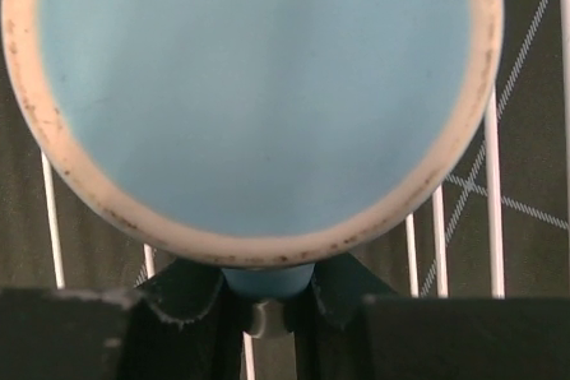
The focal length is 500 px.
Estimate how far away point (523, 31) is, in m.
0.203
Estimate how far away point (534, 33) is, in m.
0.203
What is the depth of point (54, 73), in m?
0.062
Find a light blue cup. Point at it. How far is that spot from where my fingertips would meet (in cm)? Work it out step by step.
Where the fingertips would meet: at (269, 211), depth ≈ 14.9 cm
Light blue cup: at (253, 33), depth ≈ 6.2 cm
Forward = object depth - fingertip depth = 6.2 - 14.9 = -8.7 cm
Right of the fingertips ≈ 0.0 cm
Down from the fingertips ≈ -3.3 cm
Total distance = √(forward² + right² + down²) = √((-8.7)² + 0.0² + (-3.3)²) = 9.3 cm
